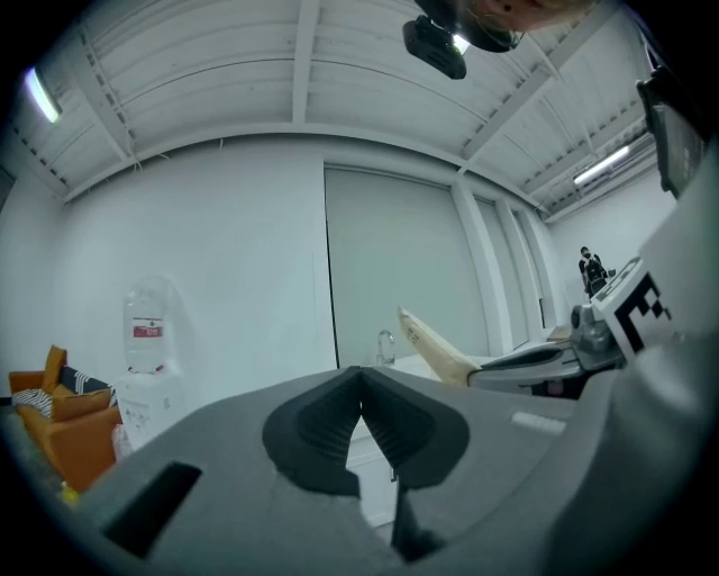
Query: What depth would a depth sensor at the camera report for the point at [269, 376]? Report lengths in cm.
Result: Approx. 81.1 centimeters.
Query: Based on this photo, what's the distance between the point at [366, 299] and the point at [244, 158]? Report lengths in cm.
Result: Approx. 160.1 centimeters.
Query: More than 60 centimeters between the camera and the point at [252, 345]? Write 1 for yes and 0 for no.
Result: 1
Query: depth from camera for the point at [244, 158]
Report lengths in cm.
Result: Approx. 108.5 centimeters.
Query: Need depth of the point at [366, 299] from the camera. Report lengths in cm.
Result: Approx. 124.1 centimeters.
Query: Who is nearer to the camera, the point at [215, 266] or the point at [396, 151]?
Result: The point at [215, 266].
